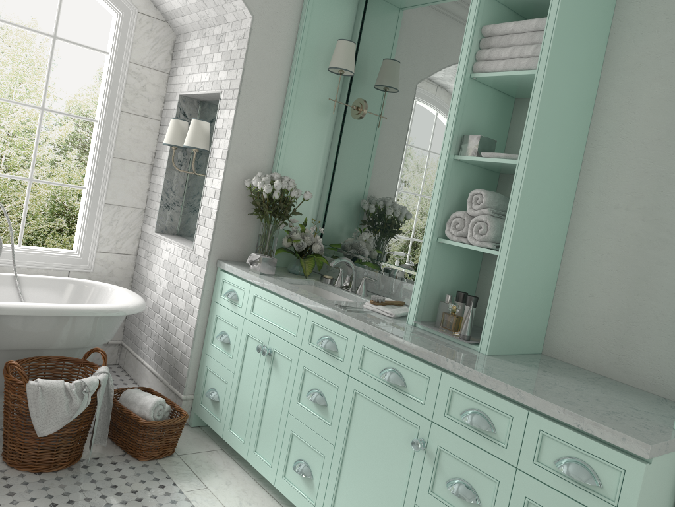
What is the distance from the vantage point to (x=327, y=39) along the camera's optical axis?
411 cm

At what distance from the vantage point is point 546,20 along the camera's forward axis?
2575 mm

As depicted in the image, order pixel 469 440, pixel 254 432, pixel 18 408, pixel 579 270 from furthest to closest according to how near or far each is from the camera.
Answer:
pixel 254 432 → pixel 18 408 → pixel 579 270 → pixel 469 440

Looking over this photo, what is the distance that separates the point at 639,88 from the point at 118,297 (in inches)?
137

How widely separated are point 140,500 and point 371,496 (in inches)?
48.2

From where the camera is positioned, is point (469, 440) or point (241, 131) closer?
point (469, 440)

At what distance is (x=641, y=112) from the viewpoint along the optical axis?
2.60 metres

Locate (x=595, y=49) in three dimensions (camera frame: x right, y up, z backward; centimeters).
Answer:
(120, 83, -271)

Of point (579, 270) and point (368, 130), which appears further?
point (368, 130)

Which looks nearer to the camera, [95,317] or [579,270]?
[579,270]

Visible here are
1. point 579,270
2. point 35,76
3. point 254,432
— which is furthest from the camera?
point 35,76

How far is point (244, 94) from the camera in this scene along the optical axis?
151 inches

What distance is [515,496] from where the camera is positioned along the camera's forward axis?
2.06 meters

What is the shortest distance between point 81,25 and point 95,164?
219 inches

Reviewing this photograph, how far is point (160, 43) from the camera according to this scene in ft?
15.2

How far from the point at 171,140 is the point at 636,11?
3.09 metres

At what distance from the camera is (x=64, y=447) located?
10.1 feet

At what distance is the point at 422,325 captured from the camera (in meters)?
2.87

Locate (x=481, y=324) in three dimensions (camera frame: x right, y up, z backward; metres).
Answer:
(0.77, -0.51, -3.11)

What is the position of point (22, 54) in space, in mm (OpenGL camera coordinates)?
(-4589, 2534, -8497)

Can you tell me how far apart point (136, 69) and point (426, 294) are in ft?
9.96

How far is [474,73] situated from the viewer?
284 cm

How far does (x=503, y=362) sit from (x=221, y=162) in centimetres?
226
